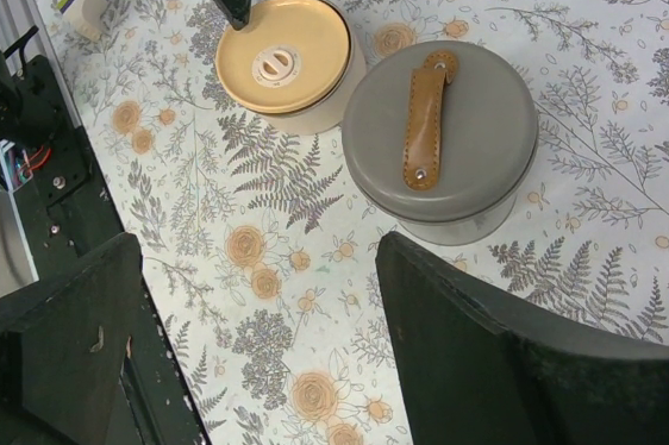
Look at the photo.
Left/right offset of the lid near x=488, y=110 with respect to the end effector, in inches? Right: 4.9 inches
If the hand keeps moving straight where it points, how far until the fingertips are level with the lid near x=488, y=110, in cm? ~12.5 centimetres
